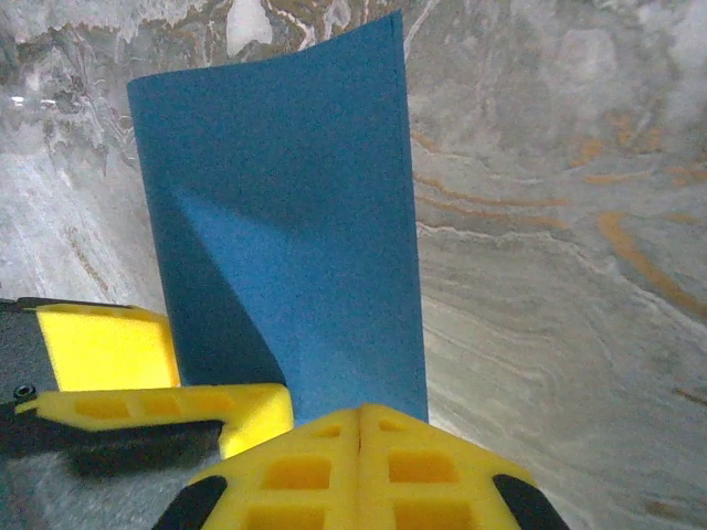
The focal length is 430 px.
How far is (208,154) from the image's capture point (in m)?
0.124

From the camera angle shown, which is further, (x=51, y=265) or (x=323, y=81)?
(x=51, y=265)

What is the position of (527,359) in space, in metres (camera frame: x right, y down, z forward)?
(0.033, 0.018, 0.083)

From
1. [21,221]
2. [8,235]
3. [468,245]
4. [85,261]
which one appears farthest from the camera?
[8,235]

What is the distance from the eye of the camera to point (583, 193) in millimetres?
71

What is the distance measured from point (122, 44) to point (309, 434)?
0.574 ft

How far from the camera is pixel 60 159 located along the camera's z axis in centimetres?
25.7

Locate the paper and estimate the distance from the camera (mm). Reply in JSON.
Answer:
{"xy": [298, 221], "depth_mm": 112}

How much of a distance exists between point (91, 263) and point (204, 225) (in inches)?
6.65

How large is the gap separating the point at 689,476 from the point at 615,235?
4.0cm

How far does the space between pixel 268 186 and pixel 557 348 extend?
7.9 centimetres

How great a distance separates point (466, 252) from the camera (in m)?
0.087

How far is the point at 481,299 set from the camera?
0.285ft

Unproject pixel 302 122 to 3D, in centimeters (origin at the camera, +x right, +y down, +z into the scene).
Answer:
(-1.3, -3.5, 10.6)

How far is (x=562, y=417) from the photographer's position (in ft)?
0.263

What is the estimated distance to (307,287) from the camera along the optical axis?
11.5 cm

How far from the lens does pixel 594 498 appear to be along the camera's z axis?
0.259 feet

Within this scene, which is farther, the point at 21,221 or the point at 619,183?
the point at 21,221
